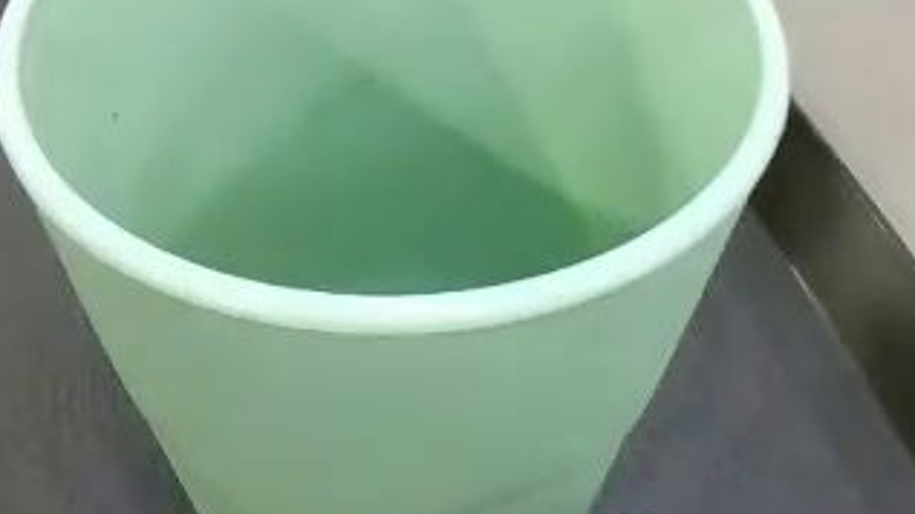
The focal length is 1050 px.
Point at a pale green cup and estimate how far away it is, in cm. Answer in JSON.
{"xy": [388, 116], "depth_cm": 15.9}
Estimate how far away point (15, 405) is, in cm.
26.4
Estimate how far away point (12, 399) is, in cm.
26.6
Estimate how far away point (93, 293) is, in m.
0.10
